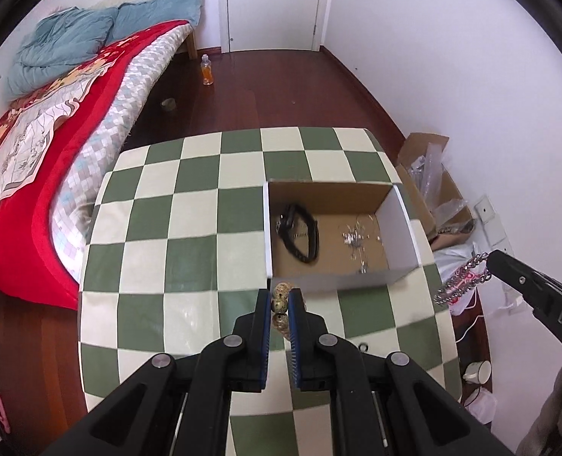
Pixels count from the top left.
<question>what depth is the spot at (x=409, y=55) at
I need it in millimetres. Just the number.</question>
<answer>809</answer>
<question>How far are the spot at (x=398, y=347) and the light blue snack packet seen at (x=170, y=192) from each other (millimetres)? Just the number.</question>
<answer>Light blue snack packet not found</answer>
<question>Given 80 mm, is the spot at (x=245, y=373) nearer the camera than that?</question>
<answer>Yep</answer>
